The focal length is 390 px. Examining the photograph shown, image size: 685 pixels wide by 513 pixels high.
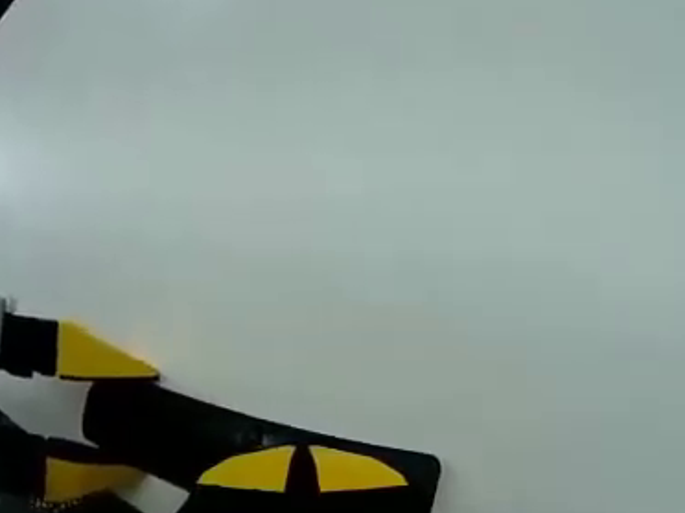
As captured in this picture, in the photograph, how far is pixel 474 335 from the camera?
5.38 inches

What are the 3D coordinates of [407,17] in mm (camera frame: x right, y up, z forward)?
(39, 133, 186)

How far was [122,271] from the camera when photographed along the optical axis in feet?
0.579

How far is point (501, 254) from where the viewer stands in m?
0.143

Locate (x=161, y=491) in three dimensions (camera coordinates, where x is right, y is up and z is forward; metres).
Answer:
(-0.076, -0.102, 0.132)

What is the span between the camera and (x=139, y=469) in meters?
0.129

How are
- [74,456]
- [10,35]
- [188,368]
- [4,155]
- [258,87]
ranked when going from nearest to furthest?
[74,456], [188,368], [258,87], [4,155], [10,35]

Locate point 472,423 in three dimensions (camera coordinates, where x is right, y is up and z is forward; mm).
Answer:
(49, -60, 127)

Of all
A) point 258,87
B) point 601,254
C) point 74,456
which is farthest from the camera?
point 258,87

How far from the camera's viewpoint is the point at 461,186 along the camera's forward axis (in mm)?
154

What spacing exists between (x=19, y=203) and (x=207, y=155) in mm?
177

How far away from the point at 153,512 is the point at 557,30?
0.316 metres

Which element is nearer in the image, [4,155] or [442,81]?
[442,81]

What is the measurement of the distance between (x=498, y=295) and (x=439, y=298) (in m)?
0.023

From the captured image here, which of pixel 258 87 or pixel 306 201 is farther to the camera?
pixel 258 87

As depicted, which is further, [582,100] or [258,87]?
[258,87]

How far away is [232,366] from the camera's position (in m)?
0.151

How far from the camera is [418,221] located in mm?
153

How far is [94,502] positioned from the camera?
132 mm

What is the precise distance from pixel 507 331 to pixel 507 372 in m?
0.015

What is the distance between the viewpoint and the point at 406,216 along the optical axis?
0.155 m

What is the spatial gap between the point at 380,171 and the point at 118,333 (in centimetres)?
14.6

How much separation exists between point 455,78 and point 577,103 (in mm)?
62
